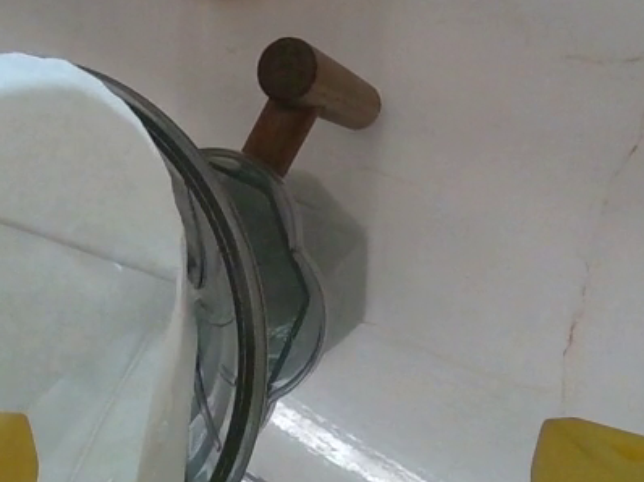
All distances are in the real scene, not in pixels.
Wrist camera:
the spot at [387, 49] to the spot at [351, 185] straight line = 6 cm.
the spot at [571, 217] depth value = 26 cm.
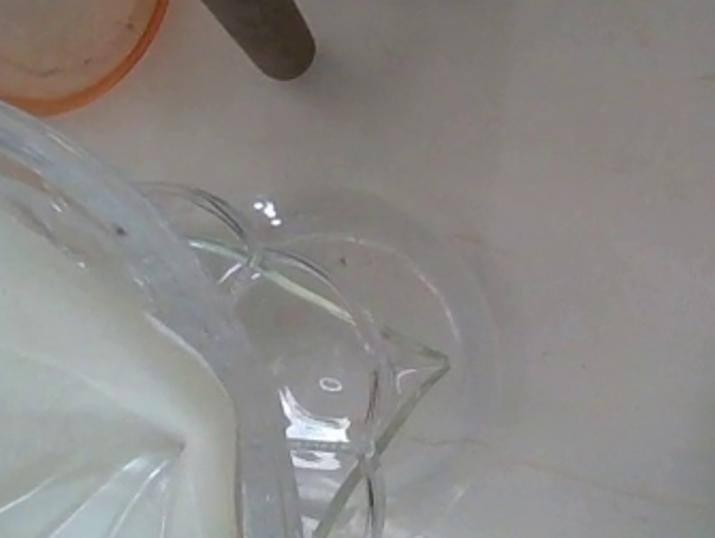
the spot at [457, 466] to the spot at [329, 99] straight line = 13 cm.
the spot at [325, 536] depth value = 28 cm.
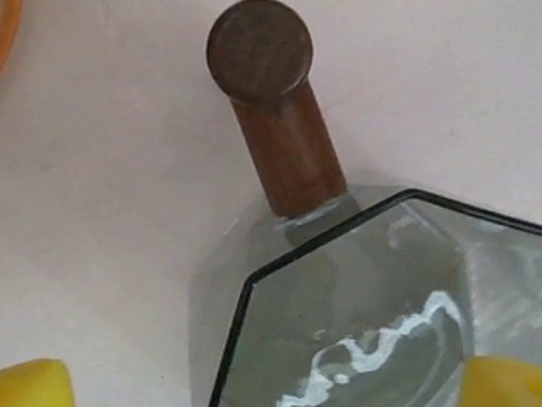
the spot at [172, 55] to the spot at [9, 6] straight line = 5 cm.
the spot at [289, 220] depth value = 14 cm.
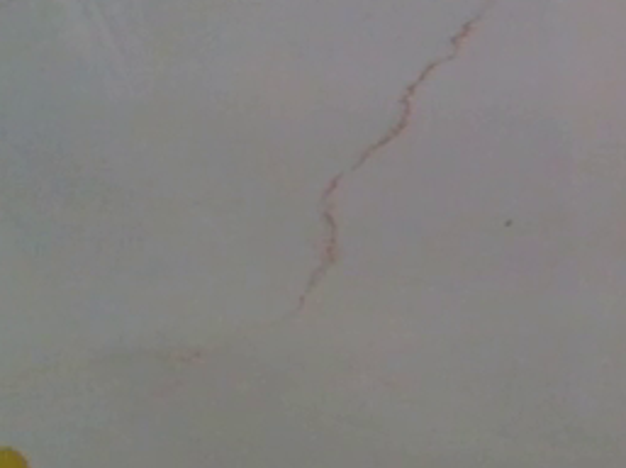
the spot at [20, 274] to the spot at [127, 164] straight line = 4 cm.
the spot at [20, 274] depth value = 23 cm.
